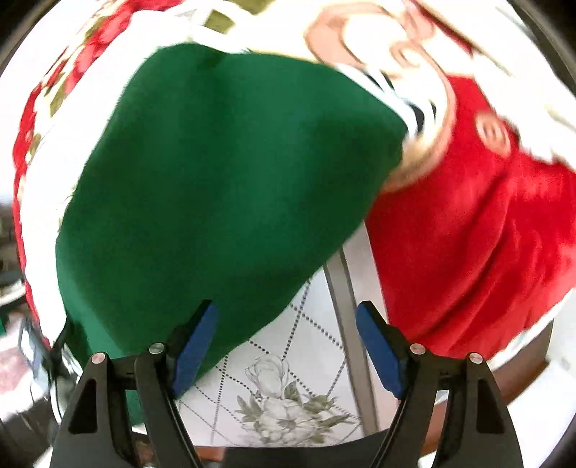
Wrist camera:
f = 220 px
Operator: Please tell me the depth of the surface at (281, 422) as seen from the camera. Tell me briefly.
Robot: Maybe 22.9 cm.
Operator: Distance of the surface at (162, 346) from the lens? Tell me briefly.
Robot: Estimated at 7.3 cm.
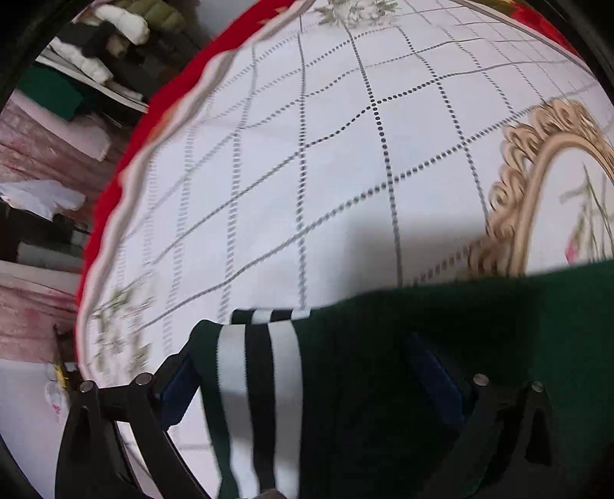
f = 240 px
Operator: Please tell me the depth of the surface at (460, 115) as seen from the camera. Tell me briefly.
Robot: Maybe 10.6 cm.
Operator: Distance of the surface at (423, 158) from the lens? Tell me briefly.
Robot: Estimated at 11.1 cm.
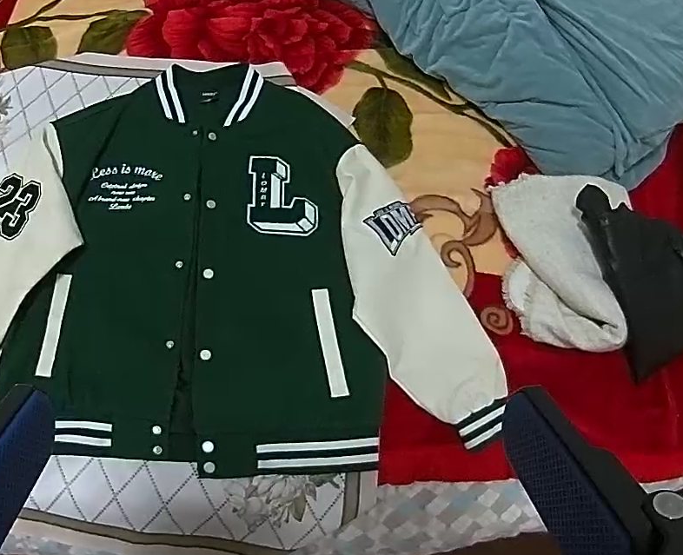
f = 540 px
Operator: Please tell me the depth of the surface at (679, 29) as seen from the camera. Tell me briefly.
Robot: Maybe 75.9 cm.
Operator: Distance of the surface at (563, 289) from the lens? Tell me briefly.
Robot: Estimated at 77.9 cm.
